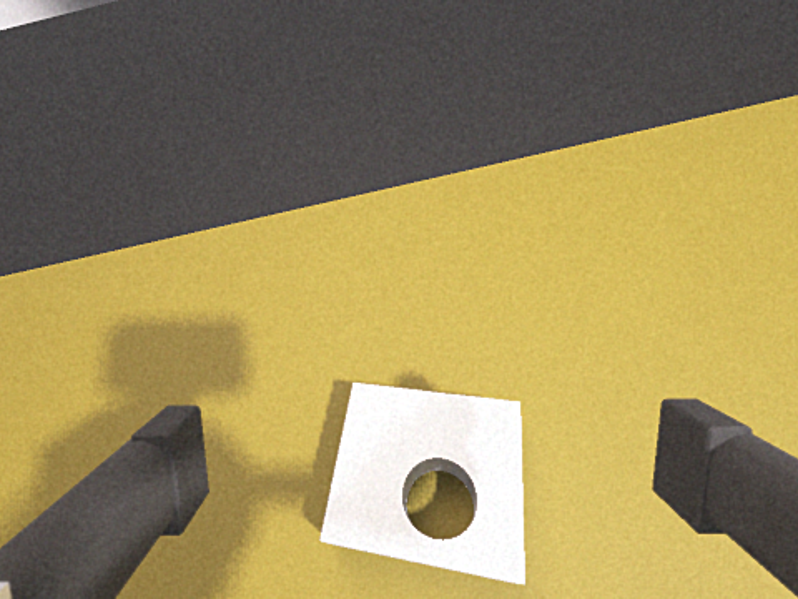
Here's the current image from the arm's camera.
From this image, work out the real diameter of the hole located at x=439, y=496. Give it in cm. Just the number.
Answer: 3.1
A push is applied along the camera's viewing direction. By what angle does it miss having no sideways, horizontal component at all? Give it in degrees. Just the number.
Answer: 35
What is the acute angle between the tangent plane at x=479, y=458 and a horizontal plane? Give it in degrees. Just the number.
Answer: 0
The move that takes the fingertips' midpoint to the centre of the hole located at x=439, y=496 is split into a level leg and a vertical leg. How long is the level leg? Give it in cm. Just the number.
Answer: 0.3
